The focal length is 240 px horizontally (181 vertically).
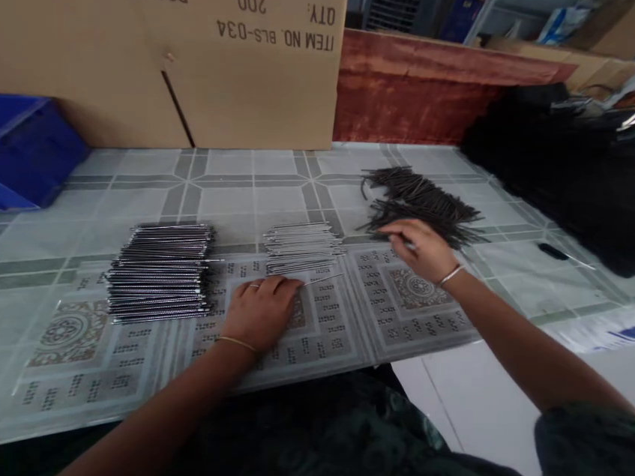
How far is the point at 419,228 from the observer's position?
32.6cm

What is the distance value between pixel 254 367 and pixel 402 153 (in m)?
0.770

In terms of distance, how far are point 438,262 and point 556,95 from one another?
28.86 inches

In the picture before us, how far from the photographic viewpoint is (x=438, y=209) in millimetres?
521

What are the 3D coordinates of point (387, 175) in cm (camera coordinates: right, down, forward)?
(17.7, -20.6, 57.9)

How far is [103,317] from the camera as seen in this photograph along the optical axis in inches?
13.37

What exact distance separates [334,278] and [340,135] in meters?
0.571

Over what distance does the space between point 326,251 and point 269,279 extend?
5.08 inches

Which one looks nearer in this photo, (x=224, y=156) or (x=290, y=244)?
(x=290, y=244)

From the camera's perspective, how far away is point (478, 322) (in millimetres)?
286

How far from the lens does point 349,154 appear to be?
67.8cm

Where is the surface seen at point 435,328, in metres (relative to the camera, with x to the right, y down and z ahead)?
(0.184, 0.187, 0.352)

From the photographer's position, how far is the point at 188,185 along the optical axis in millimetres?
529

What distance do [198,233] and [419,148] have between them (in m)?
0.713

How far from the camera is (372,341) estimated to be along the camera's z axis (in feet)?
1.089

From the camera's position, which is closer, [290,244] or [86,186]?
[290,244]

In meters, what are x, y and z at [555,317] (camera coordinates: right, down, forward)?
(0.427, 0.188, 0.383)

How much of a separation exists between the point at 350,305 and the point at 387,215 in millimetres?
268

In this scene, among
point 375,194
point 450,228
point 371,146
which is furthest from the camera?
point 371,146

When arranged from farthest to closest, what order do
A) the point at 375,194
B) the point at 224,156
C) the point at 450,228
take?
the point at 224,156, the point at 375,194, the point at 450,228

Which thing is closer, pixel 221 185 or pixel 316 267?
pixel 316 267

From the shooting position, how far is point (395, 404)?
0.378 metres

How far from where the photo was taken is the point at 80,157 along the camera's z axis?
1.820ft
